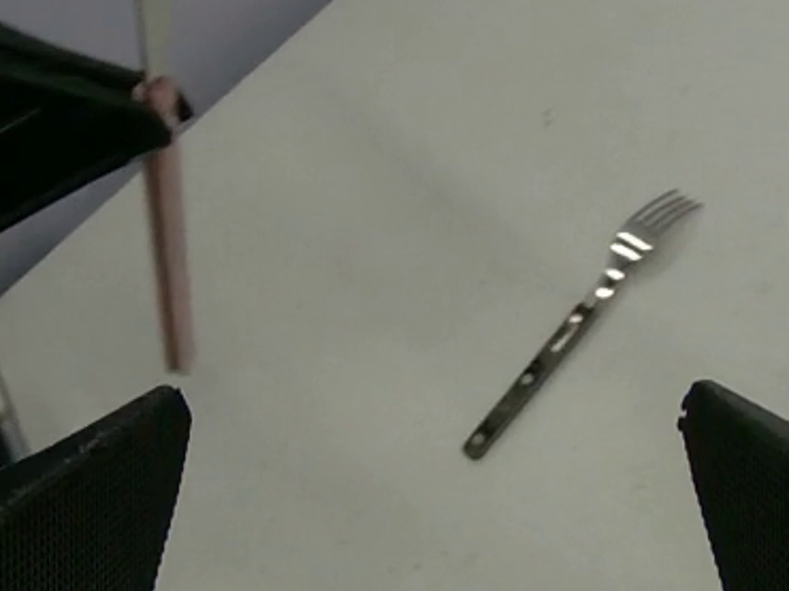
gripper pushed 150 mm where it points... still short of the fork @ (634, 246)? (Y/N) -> Y
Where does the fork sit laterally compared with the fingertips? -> 116 mm to the right
